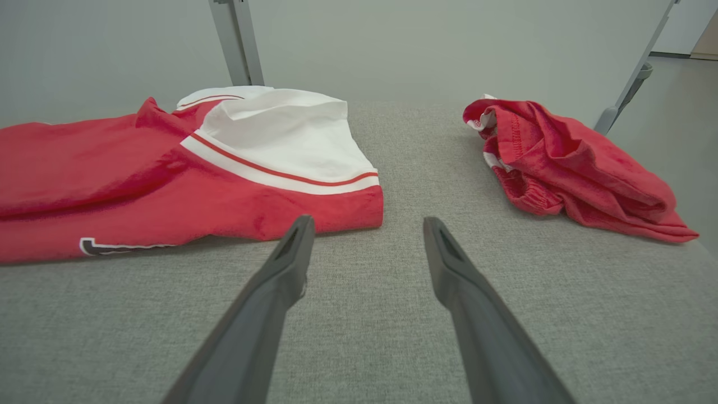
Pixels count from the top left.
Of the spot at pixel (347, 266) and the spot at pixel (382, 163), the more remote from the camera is the spot at pixel (382, 163).
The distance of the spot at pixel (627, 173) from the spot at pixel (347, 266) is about 212 millimeters.
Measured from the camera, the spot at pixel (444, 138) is 315 millimeters away.
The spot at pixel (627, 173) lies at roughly 194 millimeters from the camera.
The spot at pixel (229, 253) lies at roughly 189 millimeters from the camera.
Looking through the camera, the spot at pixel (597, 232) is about 214 millimeters away.
